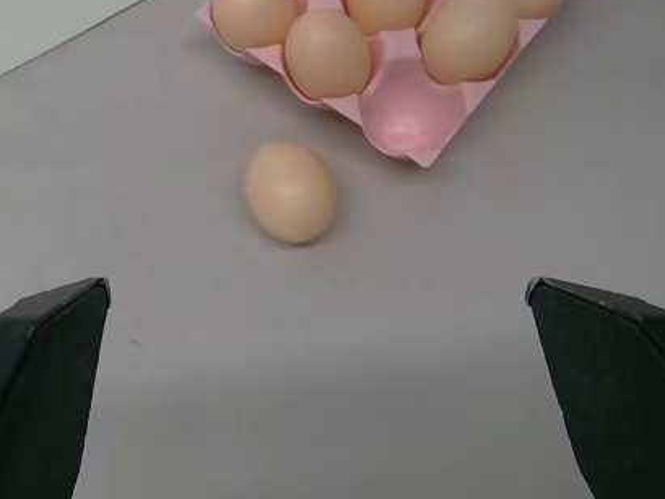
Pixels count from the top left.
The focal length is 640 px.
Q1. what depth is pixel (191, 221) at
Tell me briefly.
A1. The range from the camera to pixel (191, 221) is 28.9cm.

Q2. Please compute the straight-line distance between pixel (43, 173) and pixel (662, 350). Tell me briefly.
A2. Pixel (43, 173) and pixel (662, 350) are 28.4cm apart.

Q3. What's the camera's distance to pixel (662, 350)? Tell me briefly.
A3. Pixel (662, 350) has a depth from the camera of 7.7cm.

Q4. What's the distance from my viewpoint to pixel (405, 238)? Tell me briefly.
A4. Pixel (405, 238) lies at roughly 29.7cm from the camera.

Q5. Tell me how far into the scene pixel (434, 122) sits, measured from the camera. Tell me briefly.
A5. From the lens, pixel (434, 122) is about 30.9cm away.

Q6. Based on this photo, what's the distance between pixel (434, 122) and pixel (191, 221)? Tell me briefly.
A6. The segment joining pixel (434, 122) and pixel (191, 221) has a length of 12.3cm.

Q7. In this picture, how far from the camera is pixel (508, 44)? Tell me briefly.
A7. Pixel (508, 44) has a depth from the camera of 30.9cm.

